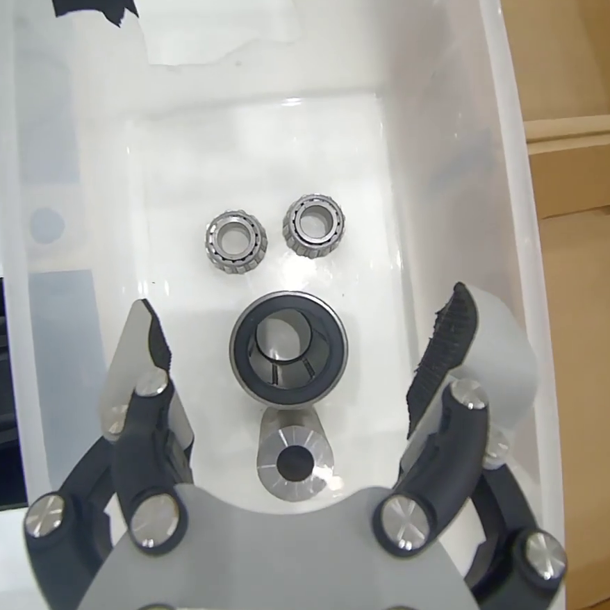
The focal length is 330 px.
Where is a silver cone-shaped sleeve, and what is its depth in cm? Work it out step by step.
Location: (293, 460)
Endpoints: (258, 454), (332, 454)
Span in pixels = 332 − 258 = 74 px
Real span ≈ 3.6 cm
Distance = focal length × real span / span in pixels = 330 × 3.6 / 74 = 16.1 cm
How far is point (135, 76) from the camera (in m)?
0.18
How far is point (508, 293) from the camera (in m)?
0.13
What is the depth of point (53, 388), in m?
0.12
